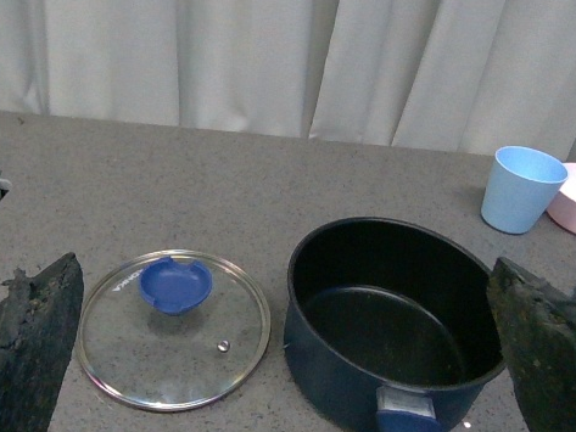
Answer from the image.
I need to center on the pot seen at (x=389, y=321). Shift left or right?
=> right
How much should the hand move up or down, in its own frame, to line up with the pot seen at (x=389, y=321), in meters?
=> 0.257 m down
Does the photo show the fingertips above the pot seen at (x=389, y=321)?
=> yes
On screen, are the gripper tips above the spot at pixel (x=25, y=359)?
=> yes
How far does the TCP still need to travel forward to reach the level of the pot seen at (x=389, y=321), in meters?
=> 0.234 m
